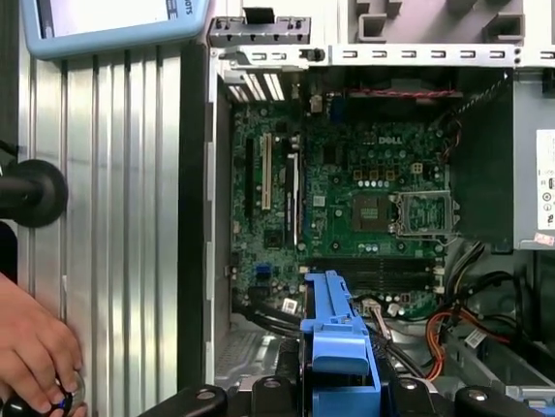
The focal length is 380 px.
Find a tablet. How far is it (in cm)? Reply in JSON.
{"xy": [78, 10], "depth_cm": 44.1}
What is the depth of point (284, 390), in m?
0.103
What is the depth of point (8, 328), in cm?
40.9
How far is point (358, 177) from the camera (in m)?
0.433
